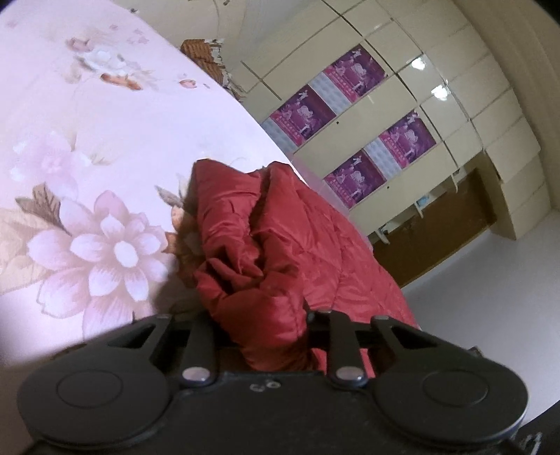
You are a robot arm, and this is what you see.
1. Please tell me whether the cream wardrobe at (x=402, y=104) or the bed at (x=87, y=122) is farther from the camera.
the cream wardrobe
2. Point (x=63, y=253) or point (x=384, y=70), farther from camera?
point (x=384, y=70)
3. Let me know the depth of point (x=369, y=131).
205 cm
